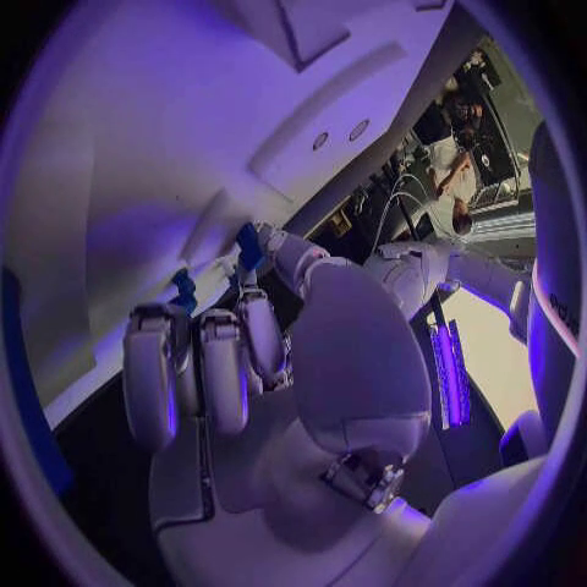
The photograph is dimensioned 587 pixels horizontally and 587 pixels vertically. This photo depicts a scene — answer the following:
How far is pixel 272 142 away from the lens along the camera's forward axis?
7.5cm

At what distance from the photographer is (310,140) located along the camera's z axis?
8.5 centimetres

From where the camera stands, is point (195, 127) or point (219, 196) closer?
point (195, 127)

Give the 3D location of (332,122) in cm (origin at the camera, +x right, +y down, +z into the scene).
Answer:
(2.8, -8.7, 8.1)

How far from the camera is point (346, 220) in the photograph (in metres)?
1.68

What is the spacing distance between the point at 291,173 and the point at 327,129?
0.04m

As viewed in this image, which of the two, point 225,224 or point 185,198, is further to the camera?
point 225,224

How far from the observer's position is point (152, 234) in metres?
0.06

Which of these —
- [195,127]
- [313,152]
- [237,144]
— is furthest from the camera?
[313,152]

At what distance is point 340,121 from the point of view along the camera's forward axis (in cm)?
8.4

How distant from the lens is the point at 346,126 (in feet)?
0.31

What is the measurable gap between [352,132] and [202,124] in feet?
0.41

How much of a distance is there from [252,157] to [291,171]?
0.132ft

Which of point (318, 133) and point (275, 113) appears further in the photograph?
point (318, 133)

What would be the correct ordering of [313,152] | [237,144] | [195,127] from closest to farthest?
1. [195,127]
2. [237,144]
3. [313,152]

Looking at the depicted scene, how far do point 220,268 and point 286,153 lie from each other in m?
0.14

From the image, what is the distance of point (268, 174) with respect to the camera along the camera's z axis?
0.09m

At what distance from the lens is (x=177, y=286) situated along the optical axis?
114mm

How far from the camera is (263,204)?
12.8 centimetres

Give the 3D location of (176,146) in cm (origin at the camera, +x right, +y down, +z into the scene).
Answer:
(-3.9, -4.2, 4.2)

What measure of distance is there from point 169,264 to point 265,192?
3.17 inches

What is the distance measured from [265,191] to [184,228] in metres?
0.06

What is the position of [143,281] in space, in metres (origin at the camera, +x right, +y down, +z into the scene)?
(-0.090, -0.006, 0.079)
